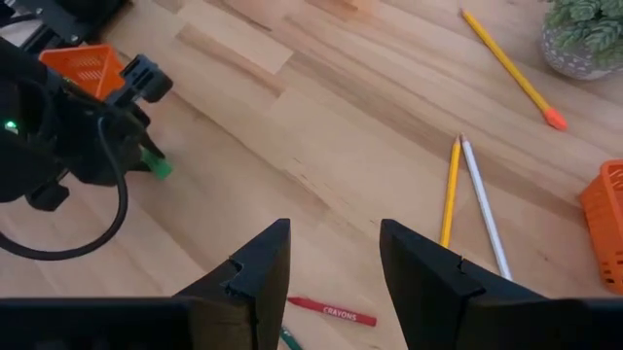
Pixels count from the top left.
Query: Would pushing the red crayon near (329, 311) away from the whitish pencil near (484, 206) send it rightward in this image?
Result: no
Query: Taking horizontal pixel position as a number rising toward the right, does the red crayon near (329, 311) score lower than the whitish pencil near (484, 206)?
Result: yes
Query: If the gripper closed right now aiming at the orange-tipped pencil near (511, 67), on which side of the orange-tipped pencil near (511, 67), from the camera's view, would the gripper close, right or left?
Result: left
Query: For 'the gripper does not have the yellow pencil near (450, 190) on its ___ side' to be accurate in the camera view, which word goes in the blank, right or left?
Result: left
